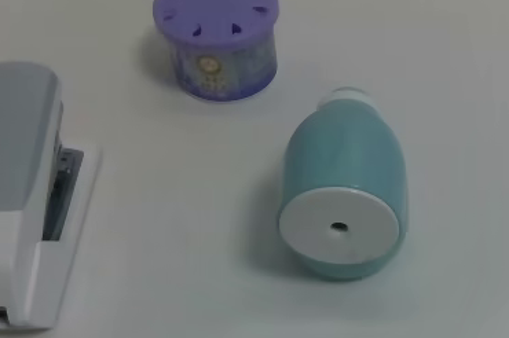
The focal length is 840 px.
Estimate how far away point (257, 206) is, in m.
0.48
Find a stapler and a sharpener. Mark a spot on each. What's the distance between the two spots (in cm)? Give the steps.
Stapler: at (17, 193), depth: about 39.1 cm
Sharpener: at (341, 193), depth: about 38.9 cm
Gap in the image plane: about 15.0 cm
Depth gap = 39.1 - 38.9 = 0.2 cm
Straight-line distance = sqrt(gap in the image plane^2 + depth gap^2) = sqrt(15.0^2 + 0.2^2) = 15.0 cm
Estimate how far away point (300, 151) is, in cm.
40.8
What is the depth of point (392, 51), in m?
0.57
